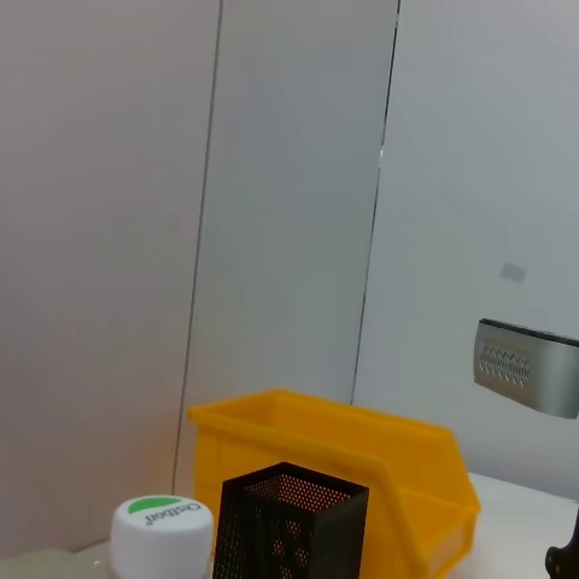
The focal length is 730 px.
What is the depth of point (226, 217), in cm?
71.3
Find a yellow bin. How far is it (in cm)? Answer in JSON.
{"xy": [339, 452], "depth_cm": 54.2}
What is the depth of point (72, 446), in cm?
57.7
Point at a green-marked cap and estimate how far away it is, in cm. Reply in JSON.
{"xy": [163, 531], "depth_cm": 22.5}
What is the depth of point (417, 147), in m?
1.022
